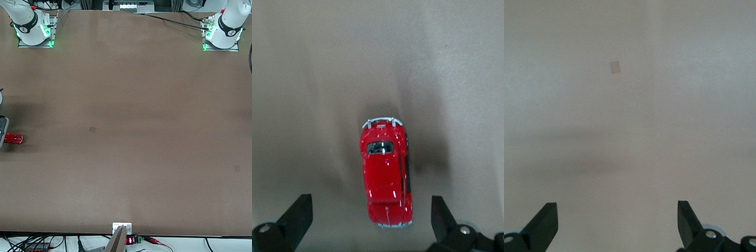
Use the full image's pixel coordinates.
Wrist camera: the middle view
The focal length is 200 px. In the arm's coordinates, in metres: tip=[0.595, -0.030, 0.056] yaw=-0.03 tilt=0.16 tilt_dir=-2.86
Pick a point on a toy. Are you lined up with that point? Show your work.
Toy: pixel (386, 176)
Going straight down, the gripper lands at: (378, 188)
Offset right in the picture ≈ 0.007 m
Offset up in the picture ≈ 0.012 m
Picture right, in the arm's axes = (cos(yaw), sin(yaw)) = (cos(-0.03), sin(-0.03)) = (1.000, -0.030)
Picture up, in the arm's axes = (-sin(yaw), cos(yaw)) = (0.030, 1.000)
Move = offset right × picture right + offset up × picture up = 0.007 × (1.000, -0.030) + 0.012 × (0.030, 1.000) = (0.007, 0.012) m
New position = tip + move = (0.595, -0.030) + (0.007, 0.012) = (0.602, -0.018) m
Length of the move = √(0.007² + 0.012²) = 0.014 m
Lined up (within 0.02 m)? 0.014 < 0.02, so yes
